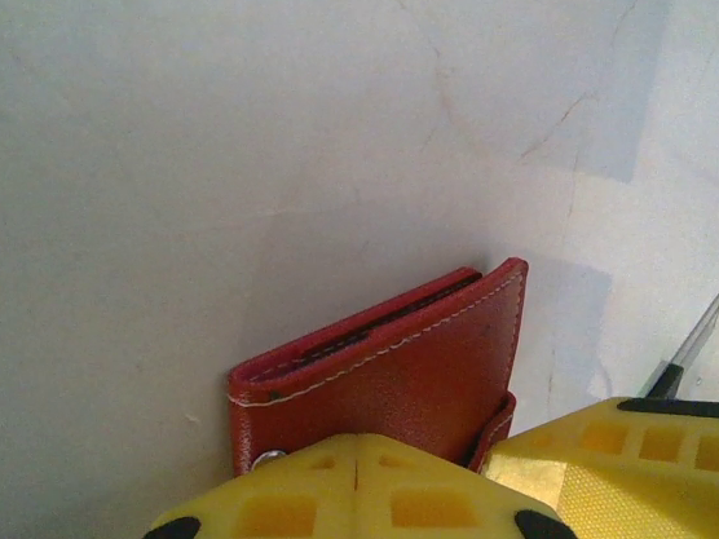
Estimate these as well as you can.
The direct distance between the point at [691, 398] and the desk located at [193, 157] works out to 750 mm.
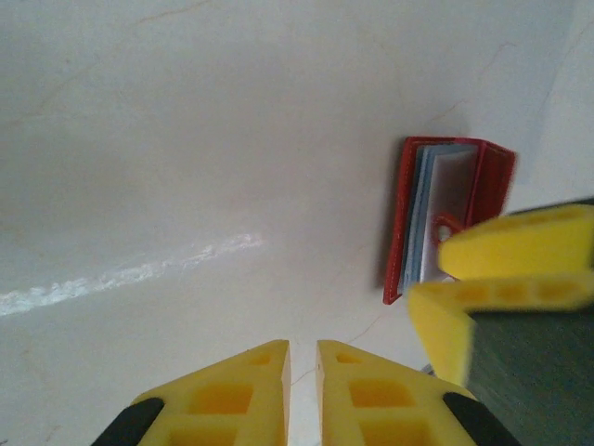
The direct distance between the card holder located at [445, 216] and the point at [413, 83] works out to 83 mm.
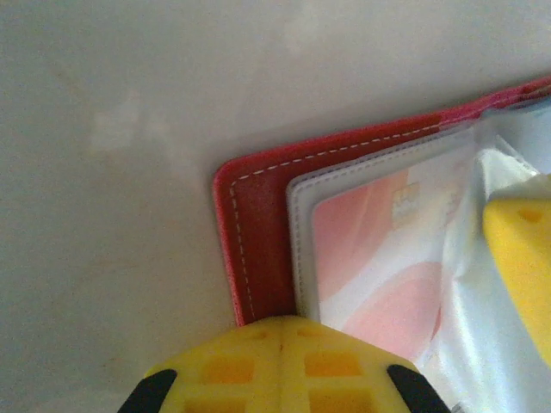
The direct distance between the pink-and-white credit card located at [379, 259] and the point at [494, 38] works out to 68 mm.
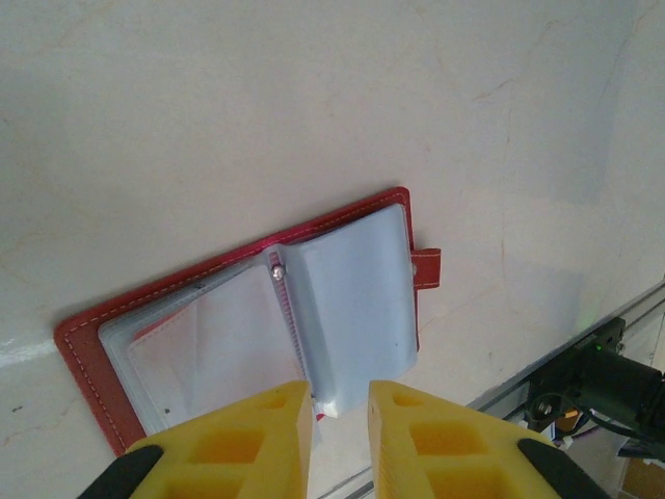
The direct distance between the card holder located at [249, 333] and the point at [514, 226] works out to 210 mm.
